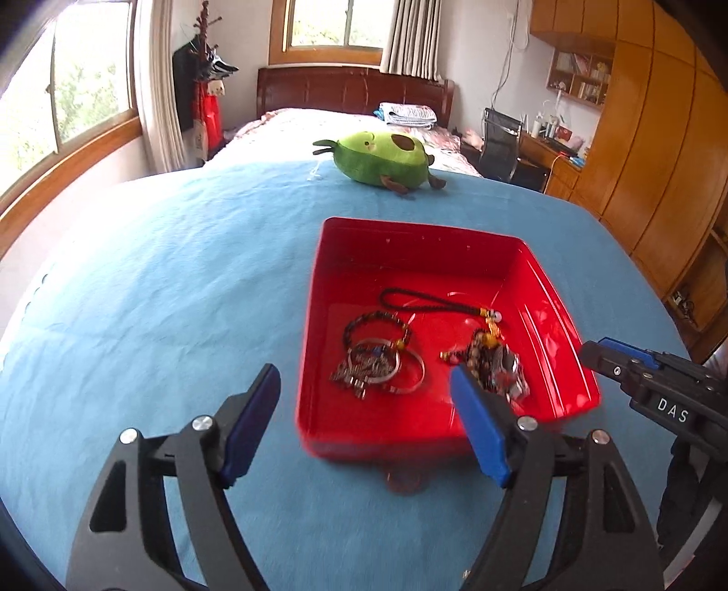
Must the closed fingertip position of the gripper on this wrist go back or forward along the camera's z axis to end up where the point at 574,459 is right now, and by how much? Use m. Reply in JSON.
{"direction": "back", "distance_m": 0.080}

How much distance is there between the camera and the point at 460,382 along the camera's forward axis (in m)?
0.100

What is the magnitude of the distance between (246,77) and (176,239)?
247.8cm

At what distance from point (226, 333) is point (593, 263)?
0.638 metres

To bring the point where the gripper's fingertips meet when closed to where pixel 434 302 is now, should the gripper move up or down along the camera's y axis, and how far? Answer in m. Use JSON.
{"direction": "up", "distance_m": 0.031}

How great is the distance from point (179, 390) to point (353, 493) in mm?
175

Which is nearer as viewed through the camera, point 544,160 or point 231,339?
point 231,339

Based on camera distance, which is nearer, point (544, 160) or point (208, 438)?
point (208, 438)

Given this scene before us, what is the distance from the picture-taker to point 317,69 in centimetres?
181.4

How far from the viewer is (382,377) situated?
233 millimetres

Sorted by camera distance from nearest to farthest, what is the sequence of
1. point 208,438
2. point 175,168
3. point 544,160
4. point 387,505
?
1. point 208,438
2. point 387,505
3. point 175,168
4. point 544,160

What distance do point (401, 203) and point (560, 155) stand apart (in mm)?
2197

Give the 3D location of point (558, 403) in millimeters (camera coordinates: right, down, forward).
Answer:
(194, 106, 219)

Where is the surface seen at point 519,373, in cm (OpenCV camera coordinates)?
(14.3, 7.0, 22.6)

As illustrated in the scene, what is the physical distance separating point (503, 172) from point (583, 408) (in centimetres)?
226.0

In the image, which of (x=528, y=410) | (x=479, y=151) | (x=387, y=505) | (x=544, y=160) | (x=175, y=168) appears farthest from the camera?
(x=479, y=151)

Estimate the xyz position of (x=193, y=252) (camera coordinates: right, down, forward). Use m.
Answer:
(-0.238, -0.063, 0.330)

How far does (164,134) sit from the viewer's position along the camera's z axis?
47.35 inches

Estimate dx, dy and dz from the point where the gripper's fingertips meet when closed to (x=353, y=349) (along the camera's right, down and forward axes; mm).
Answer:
(-10, 11, 119)

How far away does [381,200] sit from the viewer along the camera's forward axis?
458 millimetres

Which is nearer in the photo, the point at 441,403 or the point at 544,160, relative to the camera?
the point at 441,403

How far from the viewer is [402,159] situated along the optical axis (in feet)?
1.462

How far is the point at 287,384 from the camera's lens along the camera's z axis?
0.744ft

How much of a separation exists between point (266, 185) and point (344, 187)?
0.150 meters

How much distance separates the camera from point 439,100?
6.766 ft

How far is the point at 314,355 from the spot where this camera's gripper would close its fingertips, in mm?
93

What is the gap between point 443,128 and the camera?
82.91 inches
